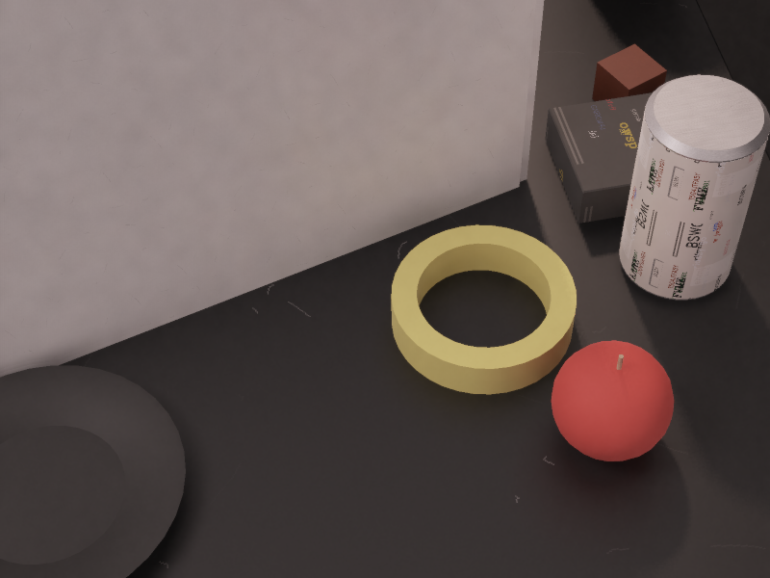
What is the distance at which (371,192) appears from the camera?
30.97 inches

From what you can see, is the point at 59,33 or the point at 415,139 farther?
the point at 415,139

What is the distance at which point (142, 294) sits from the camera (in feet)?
2.48

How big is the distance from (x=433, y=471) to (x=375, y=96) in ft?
0.67

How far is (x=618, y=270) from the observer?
0.81 m

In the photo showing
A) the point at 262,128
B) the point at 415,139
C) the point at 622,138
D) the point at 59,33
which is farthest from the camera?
the point at 622,138

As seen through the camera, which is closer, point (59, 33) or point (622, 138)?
point (59, 33)

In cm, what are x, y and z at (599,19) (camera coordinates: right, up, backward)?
(15.1, 19.0, -95.2)

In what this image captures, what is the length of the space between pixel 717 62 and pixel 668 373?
0.883ft

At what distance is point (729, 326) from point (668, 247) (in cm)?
6.5

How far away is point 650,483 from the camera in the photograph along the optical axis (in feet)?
2.34

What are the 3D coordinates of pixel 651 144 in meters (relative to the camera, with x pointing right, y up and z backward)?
(0.141, 0.076, -0.716)

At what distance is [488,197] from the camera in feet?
2.77

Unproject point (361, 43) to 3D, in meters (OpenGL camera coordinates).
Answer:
(-0.012, 0.127, -0.699)

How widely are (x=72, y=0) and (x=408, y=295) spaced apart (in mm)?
261

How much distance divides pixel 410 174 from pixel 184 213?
0.465 feet

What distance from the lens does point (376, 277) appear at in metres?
0.80

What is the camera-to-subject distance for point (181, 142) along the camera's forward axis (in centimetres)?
68.9

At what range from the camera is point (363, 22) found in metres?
0.69

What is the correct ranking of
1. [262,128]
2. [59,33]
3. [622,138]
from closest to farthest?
[59,33] < [262,128] < [622,138]

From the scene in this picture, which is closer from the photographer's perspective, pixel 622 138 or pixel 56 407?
pixel 56 407

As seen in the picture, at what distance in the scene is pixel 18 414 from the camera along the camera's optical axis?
73.5 centimetres

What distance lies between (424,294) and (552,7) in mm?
280
